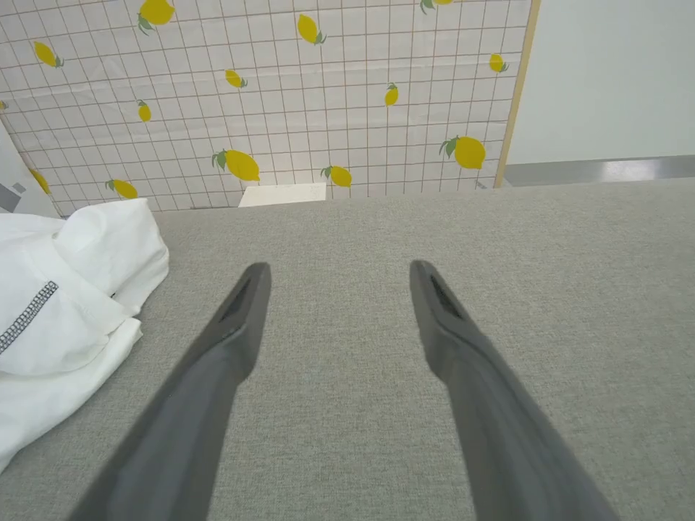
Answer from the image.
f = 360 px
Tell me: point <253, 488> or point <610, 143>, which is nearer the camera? point <253, 488>
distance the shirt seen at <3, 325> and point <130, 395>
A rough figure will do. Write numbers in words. nine centimetres
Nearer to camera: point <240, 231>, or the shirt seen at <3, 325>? the shirt seen at <3, 325>
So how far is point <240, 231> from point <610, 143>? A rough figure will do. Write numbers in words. one hundred twenty centimetres
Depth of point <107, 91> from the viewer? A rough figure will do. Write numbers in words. seventy-seven centimetres
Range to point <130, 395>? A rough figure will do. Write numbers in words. twenty-three centimetres
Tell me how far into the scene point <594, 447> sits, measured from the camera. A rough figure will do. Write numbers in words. twenty centimetres
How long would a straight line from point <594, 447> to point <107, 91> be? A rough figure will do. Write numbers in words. one hundred two centimetres
